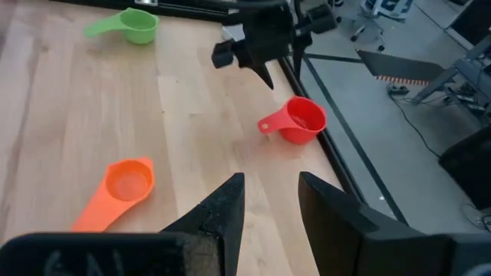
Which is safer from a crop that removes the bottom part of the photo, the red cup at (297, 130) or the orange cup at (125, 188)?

The red cup

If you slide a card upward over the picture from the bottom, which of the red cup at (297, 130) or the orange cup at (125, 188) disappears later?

The red cup

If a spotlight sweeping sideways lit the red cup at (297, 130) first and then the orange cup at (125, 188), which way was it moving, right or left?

Left

